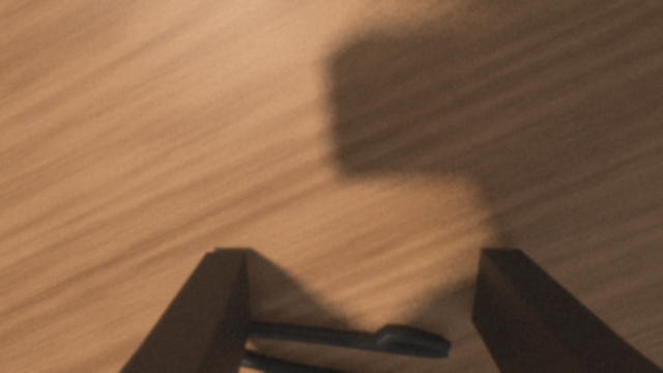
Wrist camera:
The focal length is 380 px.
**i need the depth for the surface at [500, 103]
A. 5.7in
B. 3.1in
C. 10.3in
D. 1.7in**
B. 3.1in

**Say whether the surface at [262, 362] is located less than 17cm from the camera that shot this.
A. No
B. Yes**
B. Yes

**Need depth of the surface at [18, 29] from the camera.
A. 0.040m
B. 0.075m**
B. 0.075m

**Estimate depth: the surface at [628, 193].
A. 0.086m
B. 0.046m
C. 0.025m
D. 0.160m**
A. 0.086m

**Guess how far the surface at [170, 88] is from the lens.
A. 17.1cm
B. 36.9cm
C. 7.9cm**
C. 7.9cm

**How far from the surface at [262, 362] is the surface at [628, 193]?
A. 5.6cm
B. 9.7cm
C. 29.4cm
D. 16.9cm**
B. 9.7cm

